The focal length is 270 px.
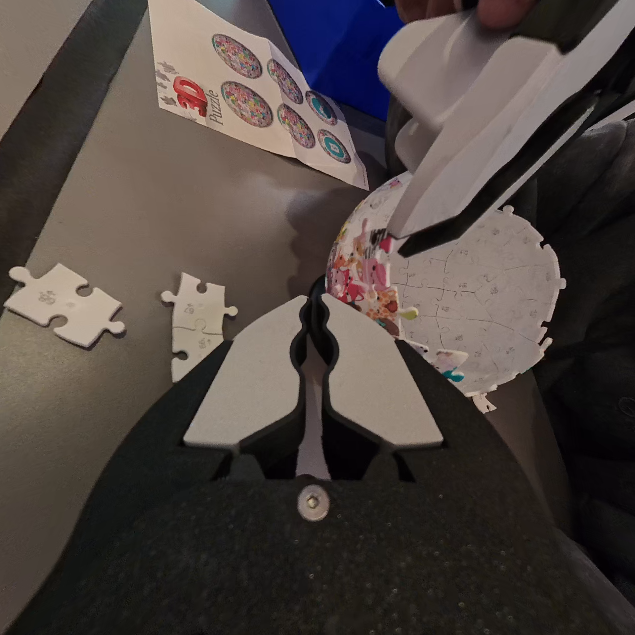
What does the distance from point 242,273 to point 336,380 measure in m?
0.116

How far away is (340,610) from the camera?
38 mm

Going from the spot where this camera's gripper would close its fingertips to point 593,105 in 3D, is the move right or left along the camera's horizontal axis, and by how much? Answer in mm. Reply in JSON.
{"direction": "right", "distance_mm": 106}

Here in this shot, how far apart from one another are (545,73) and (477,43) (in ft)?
0.091

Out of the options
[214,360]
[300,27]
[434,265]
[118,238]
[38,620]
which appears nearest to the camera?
[38,620]

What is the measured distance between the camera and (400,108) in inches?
10.52

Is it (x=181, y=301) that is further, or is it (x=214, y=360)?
(x=181, y=301)

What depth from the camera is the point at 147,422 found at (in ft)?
0.221

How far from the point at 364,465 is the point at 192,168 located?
196mm

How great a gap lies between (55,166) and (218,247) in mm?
80

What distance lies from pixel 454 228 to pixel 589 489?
17.39 inches

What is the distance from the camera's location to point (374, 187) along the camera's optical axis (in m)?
0.317

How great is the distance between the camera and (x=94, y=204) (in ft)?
0.437

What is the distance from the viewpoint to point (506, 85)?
7.0 cm

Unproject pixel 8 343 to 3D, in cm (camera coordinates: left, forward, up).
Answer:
(11.6, 10.0, -1.0)

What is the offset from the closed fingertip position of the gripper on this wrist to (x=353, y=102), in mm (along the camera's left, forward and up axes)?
(-48, 205, 271)

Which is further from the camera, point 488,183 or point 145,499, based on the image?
point 488,183

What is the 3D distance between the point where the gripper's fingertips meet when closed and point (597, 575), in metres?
0.291

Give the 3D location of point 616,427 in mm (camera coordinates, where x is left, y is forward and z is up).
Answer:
(-363, 323, -133)

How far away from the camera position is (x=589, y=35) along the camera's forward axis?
0.064m

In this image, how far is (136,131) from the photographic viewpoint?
160 millimetres

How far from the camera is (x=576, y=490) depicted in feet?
1.145

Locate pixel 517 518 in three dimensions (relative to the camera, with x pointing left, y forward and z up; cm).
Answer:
(-3.8, 5.0, -3.8)

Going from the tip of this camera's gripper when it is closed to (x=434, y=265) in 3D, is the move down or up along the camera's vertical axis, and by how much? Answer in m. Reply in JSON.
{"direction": "up", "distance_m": 0.027}

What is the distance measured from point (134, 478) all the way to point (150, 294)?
0.333ft

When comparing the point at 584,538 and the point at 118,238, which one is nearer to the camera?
the point at 118,238

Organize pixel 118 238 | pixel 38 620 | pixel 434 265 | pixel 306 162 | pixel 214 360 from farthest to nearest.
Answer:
pixel 306 162 > pixel 434 265 > pixel 118 238 > pixel 214 360 > pixel 38 620
